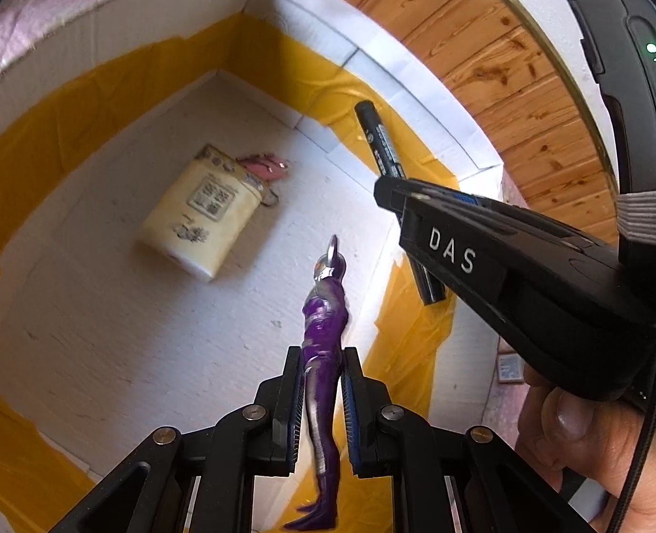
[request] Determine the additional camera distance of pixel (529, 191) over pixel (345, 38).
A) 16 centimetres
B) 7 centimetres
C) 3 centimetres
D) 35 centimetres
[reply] D) 35 centimetres
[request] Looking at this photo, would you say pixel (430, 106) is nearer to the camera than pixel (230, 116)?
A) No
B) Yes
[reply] B) Yes
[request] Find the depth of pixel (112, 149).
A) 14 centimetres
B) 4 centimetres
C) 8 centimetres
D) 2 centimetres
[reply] A) 14 centimetres
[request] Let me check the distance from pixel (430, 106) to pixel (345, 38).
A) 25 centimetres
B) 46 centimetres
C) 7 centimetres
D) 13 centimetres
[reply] C) 7 centimetres
